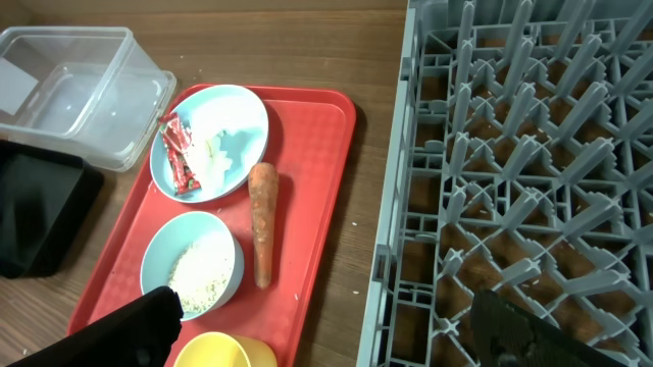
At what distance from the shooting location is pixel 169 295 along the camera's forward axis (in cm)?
9.0

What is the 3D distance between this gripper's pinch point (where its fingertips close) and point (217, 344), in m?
0.246

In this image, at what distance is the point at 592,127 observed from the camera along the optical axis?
34.3 cm

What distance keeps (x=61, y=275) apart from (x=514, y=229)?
0.579 m

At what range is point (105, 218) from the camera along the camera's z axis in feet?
1.580

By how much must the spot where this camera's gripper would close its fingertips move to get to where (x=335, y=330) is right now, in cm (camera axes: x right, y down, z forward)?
(1.3, 11.8, 24.5)

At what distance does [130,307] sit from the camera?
0.076 metres

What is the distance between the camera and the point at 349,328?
0.337m

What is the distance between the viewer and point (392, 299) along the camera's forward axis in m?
0.328

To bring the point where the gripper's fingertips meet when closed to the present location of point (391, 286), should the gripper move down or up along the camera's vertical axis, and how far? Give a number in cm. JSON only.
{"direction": "down", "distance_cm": 7.0}

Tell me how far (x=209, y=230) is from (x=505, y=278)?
1.038 ft

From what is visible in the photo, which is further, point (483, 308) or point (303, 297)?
point (303, 297)

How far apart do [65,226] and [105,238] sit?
58 mm

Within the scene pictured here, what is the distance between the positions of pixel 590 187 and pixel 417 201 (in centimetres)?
16.2

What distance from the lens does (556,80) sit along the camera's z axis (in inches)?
14.53

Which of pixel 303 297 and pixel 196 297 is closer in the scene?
pixel 303 297

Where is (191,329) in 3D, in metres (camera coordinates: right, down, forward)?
(-0.151, 0.169, 0.377)

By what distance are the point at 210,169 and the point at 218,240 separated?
93mm

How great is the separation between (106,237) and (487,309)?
52.0 cm

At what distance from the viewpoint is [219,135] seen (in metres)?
0.464

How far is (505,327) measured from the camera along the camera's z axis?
77mm

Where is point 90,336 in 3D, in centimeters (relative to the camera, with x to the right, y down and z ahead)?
(-4.5, 3.0, 6.3)

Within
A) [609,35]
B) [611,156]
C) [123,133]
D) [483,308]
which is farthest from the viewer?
[123,133]

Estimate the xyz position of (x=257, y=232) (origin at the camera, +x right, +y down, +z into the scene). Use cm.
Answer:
(-7.4, 5.7, 37.6)

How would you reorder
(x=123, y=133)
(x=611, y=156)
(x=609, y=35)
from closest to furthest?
(x=611, y=156)
(x=609, y=35)
(x=123, y=133)

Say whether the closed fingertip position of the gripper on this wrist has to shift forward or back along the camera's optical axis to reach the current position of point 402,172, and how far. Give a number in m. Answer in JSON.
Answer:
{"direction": "forward", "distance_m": 0.214}

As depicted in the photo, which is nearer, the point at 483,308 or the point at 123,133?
the point at 483,308
